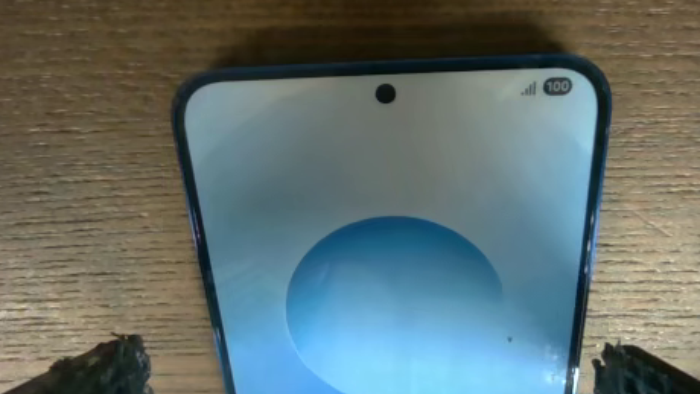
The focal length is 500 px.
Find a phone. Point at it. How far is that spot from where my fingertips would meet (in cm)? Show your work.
Where the fingertips would meet: at (376, 367), depth ≈ 9.5 cm
Phone: at (391, 178), depth ≈ 9.0 cm
Ahead = object depth - fingertip depth = 9.0 - 9.5 = -0.5 cm
Right of the fingertips ≈ 0.3 cm
Down from the fingertips ≈ -3.6 cm
Total distance = √(ahead² + right² + down²) = √((-0.5)² + 0.3² + (-3.6)²) = 3.6 cm
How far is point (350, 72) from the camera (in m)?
0.085
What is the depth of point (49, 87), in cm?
9.4
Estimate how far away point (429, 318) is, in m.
0.100
